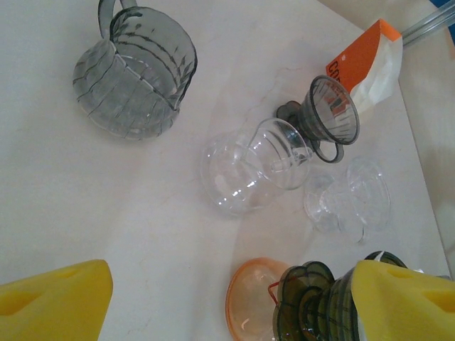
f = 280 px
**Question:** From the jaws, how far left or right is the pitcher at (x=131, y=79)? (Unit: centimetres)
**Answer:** left by 8.1 cm

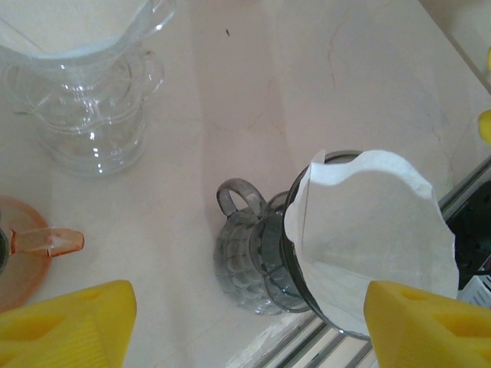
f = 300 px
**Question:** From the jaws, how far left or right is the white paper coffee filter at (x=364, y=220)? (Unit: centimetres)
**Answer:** right by 7.9 cm

